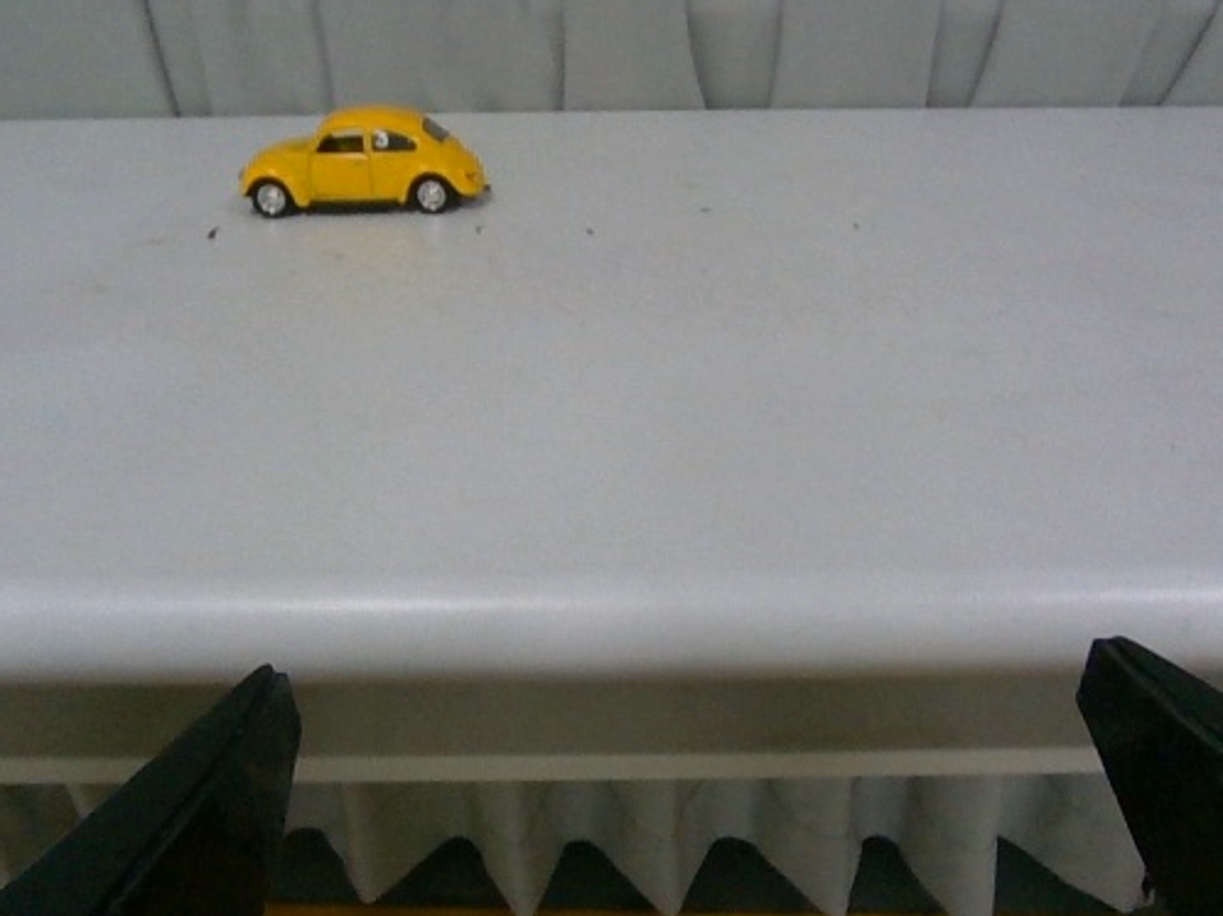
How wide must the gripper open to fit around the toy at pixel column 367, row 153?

0.046 meters

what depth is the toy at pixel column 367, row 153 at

0.471 meters

